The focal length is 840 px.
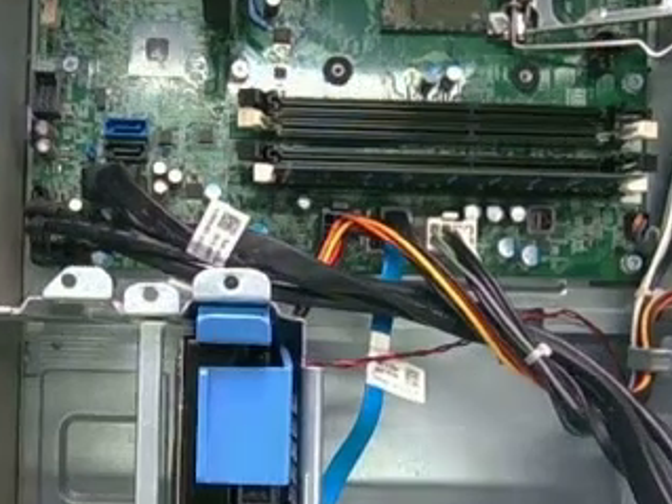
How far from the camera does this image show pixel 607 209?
35.3 cm

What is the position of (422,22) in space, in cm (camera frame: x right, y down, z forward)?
(3.3, -9.1, 34.8)

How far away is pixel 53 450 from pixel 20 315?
0.154 meters

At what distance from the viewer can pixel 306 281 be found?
0.875 ft

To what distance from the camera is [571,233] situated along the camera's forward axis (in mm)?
350

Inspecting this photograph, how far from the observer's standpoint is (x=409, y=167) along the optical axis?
1.063 ft

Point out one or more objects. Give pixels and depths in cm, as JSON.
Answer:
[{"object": "drive cage", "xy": [85, 458], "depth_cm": 32.5}]

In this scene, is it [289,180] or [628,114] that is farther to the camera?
[628,114]

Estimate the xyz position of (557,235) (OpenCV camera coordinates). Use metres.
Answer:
(0.087, -0.006, 0.348)

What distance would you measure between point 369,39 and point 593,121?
0.307 feet

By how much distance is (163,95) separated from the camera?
1.086 ft

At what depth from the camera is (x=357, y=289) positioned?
0.896 ft

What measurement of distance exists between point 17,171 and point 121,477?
5.04 inches

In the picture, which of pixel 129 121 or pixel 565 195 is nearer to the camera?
pixel 129 121

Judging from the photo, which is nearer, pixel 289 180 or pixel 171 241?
pixel 171 241

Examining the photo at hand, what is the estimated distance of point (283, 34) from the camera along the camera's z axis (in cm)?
34.0

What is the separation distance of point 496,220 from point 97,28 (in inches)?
6.83

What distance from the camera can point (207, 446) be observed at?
0.597 ft
